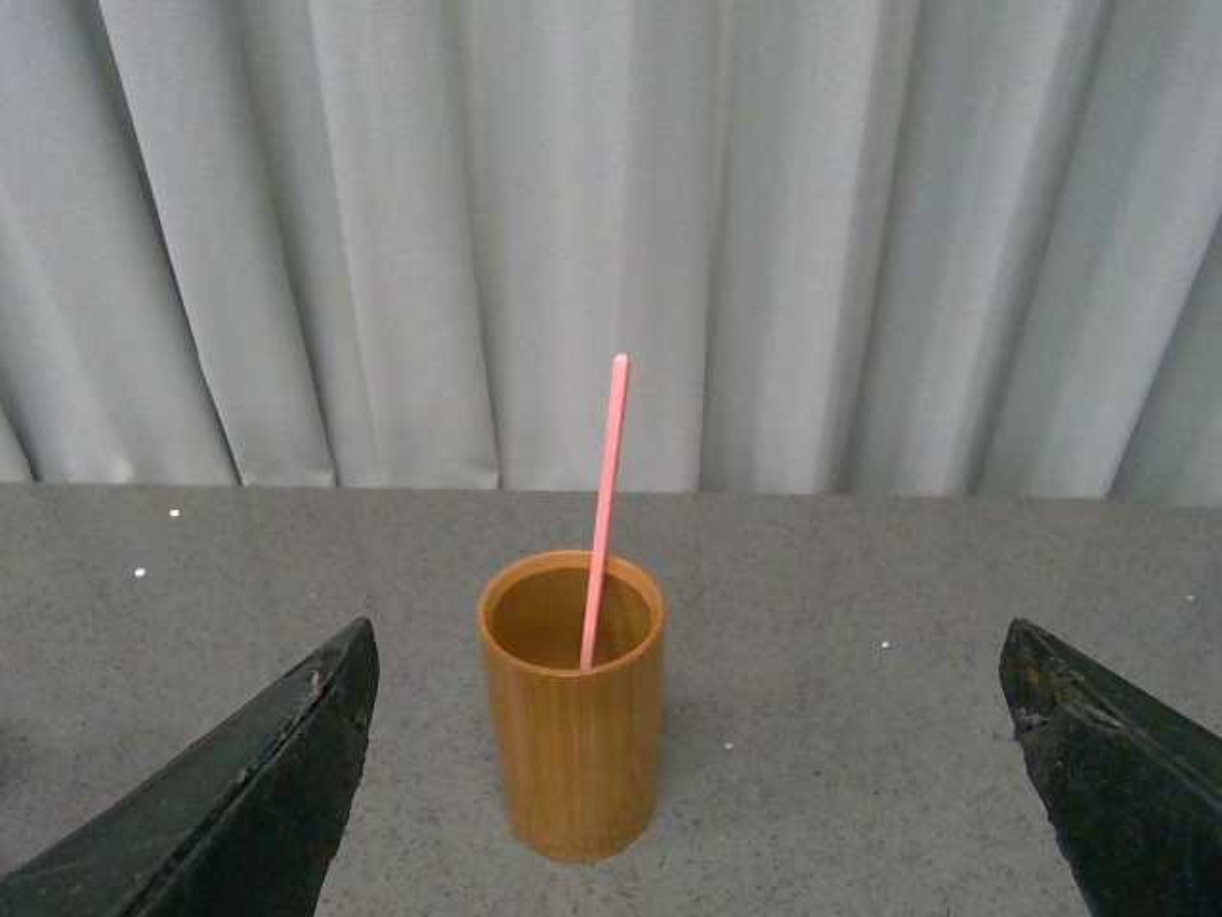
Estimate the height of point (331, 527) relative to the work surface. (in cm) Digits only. 0.0
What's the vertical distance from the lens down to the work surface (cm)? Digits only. 35.5
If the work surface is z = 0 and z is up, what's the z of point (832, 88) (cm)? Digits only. 31.4
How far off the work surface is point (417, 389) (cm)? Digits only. 9.9
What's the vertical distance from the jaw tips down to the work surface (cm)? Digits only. 28.4
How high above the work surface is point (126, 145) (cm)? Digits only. 27.7
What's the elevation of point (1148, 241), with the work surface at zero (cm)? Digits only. 21.5
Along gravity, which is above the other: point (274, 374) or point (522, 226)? point (522, 226)
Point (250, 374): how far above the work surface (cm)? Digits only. 11.2
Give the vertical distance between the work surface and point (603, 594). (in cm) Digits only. 11.3
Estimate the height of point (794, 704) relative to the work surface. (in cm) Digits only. 0.0
